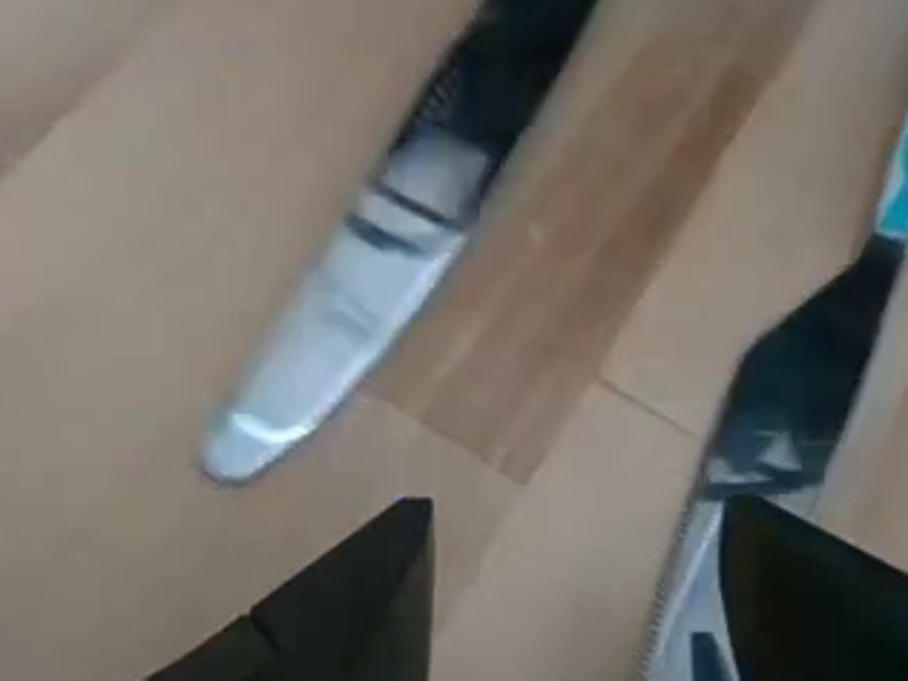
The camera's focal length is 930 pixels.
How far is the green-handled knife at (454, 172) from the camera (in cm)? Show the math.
Physical size ≈ 1.8 cm
Edge pixels: (397, 136), (489, 194)
Size in pixels = √((489 - 397)² + (194 - 136)²) = 109 px
Distance from the camera = focal length · physical size / size in pixels = 930 · 1.8 / 109 = 15.4 cm
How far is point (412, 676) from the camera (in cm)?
9.0
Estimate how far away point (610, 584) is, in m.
0.128
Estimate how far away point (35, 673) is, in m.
0.113
